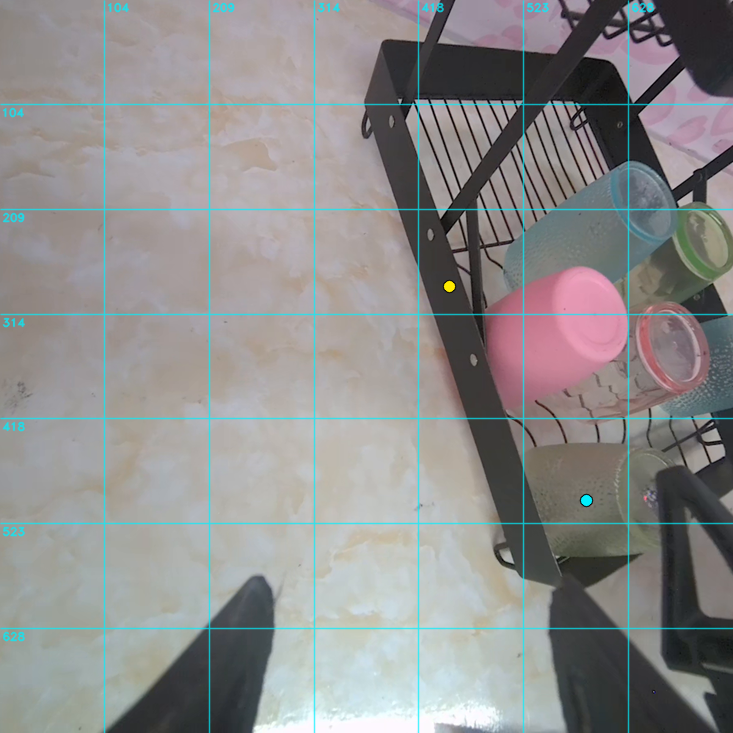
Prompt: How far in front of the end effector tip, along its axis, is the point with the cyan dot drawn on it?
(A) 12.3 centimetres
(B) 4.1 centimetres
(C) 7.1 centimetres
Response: (A)

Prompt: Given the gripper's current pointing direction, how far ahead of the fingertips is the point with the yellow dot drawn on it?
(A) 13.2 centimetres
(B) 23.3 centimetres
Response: (B)

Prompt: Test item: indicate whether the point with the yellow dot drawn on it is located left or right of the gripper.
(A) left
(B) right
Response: (B)

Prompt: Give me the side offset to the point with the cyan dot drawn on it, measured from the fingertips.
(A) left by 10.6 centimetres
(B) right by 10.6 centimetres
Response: (B)

